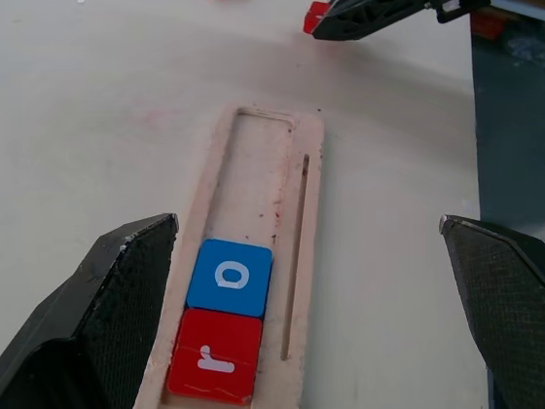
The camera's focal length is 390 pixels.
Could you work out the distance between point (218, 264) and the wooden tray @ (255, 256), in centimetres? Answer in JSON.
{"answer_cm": 1.6}
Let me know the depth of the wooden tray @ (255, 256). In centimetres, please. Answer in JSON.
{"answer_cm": 16.6}
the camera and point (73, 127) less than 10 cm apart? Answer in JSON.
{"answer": false}
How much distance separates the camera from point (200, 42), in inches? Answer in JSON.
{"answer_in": 10.1}
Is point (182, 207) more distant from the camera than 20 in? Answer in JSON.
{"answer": false}
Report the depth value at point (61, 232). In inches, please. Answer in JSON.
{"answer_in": 6.8}
